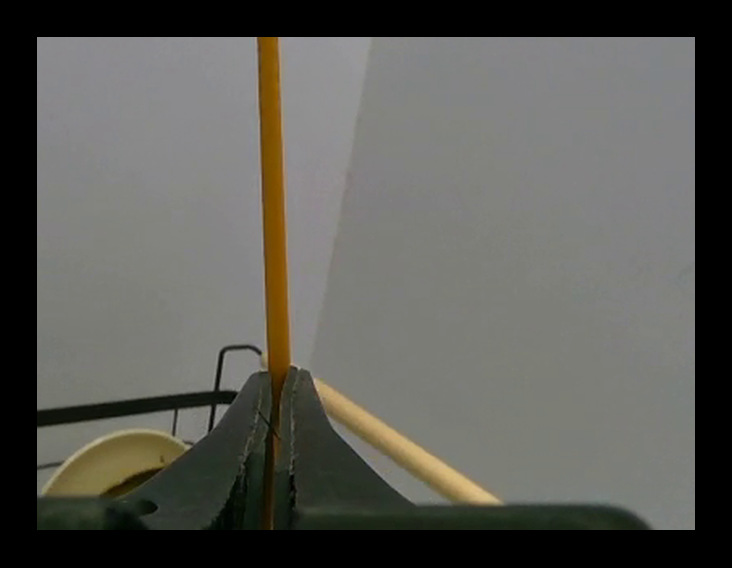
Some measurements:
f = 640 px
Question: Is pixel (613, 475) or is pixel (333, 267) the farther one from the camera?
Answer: pixel (333, 267)

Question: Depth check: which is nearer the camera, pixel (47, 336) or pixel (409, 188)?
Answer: pixel (47, 336)

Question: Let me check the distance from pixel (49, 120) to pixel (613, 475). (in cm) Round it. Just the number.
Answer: 49

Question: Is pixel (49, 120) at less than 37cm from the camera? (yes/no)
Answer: No.

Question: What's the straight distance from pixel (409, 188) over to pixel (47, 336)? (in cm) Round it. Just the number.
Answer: 35

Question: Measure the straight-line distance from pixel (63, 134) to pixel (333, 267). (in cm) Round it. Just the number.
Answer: 31

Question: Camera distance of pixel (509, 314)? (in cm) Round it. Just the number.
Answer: 54

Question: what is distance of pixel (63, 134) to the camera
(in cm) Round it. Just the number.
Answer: 47

